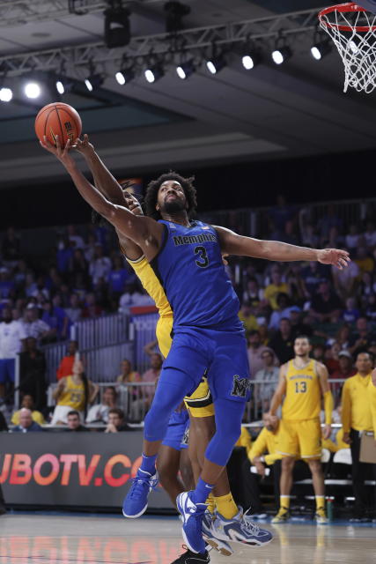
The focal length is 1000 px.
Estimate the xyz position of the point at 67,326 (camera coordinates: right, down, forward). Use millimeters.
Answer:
(-2660, 980, 21969)

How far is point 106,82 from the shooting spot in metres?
18.5

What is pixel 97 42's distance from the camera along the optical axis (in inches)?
657

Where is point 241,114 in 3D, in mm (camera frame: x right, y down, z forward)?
(1106, -3454, 20516)

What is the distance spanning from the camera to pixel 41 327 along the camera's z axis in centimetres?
2122

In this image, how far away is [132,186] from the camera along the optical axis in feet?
27.9

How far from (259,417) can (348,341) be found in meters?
2.99

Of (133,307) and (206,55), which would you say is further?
(133,307)

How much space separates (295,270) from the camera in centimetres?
2095

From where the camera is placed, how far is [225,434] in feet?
22.5

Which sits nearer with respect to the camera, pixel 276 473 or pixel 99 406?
pixel 276 473

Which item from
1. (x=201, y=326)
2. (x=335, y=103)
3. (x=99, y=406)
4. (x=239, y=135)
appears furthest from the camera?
(x=239, y=135)

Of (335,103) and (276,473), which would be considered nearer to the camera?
(276,473)

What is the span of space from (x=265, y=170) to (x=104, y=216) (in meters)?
18.5

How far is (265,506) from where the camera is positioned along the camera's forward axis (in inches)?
567

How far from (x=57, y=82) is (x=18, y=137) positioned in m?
7.25

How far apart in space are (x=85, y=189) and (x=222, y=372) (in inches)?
61.5

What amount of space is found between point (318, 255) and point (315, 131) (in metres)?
15.4

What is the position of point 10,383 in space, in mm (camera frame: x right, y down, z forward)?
(-3573, 2043, 20016)

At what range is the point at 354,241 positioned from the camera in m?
21.1

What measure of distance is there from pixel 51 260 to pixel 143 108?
6.09m

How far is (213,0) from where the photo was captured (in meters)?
15.5

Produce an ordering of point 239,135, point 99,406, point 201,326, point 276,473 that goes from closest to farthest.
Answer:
1. point 201,326
2. point 276,473
3. point 99,406
4. point 239,135
